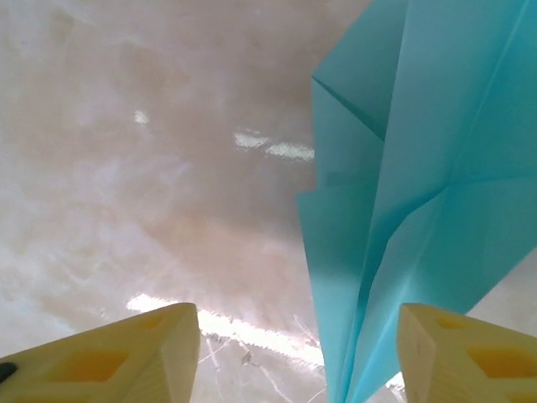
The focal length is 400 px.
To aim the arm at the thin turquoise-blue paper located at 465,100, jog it 5.7 centimetres right and 3.5 centimetres up.
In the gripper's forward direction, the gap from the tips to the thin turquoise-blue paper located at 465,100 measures 6.3 centimetres.
